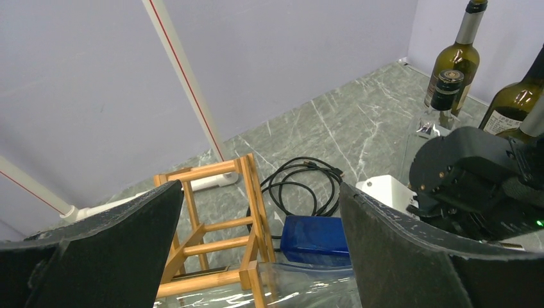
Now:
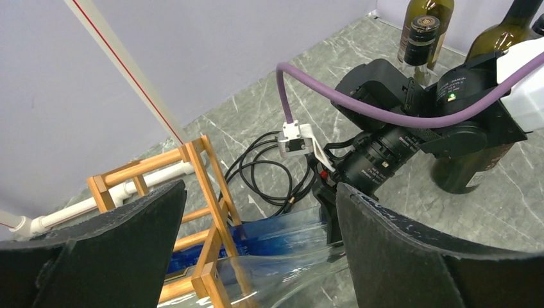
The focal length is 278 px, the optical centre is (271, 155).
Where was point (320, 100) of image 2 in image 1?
[348, 133]
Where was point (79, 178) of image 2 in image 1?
[123, 179]
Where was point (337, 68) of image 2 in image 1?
[366, 106]
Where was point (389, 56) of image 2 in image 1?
[415, 100]
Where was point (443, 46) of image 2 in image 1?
[468, 95]
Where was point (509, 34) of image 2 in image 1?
[528, 92]
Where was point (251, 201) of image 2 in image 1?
[276, 218]
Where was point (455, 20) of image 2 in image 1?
[481, 73]
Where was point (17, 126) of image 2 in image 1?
[85, 126]
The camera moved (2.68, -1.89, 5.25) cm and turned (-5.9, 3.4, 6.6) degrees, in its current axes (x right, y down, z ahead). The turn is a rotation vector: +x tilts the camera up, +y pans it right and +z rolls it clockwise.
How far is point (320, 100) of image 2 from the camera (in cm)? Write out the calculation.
In image 1: (348, 133)
Lens distortion: small
With the camera's turn undone = (348, 133) rotated by (5.9, -3.4, -6.6) degrees = (327, 97)
Shift in x = 327 - 320 = 7 px, too small to triangulate
Depth by eye: about 65.5 cm
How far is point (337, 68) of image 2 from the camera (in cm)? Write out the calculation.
In image 1: (366, 106)
Lens distortion: small
With the camera's turn undone = (366, 106) rotated by (5.9, -3.4, -6.6) degrees = (342, 67)
Shift in x = 342 - 337 = 5 px, too small to triangulate
Depth by eye: about 70.9 cm
